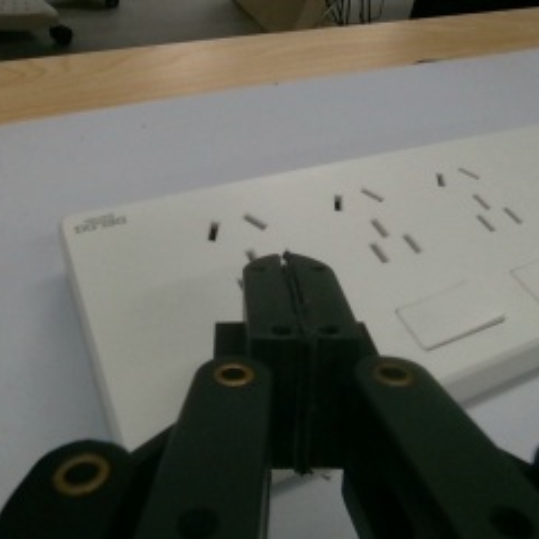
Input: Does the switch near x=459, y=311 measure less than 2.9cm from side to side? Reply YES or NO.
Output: YES
